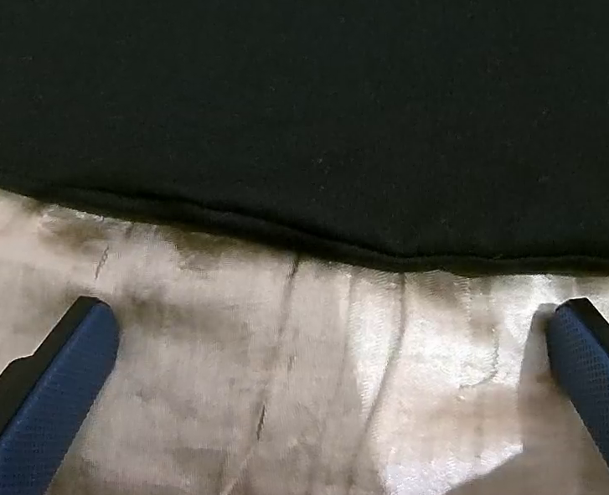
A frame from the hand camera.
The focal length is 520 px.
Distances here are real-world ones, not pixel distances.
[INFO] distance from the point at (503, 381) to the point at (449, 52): 92mm
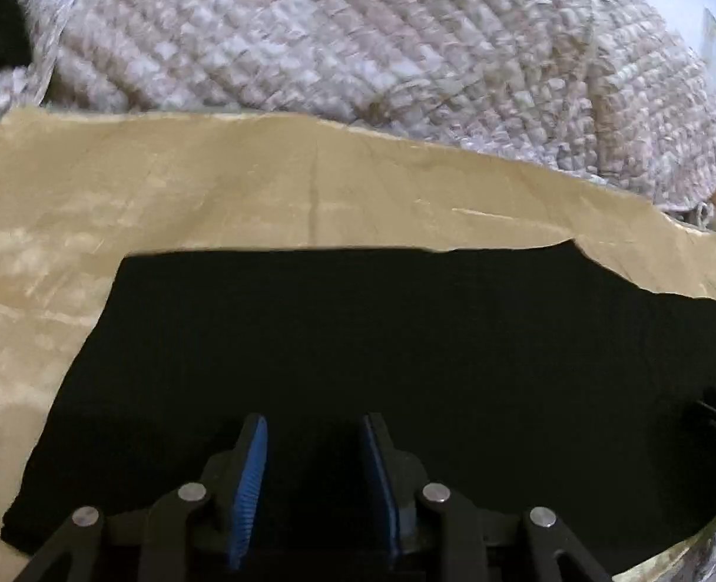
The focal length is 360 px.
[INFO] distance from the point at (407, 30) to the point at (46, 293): 475mm
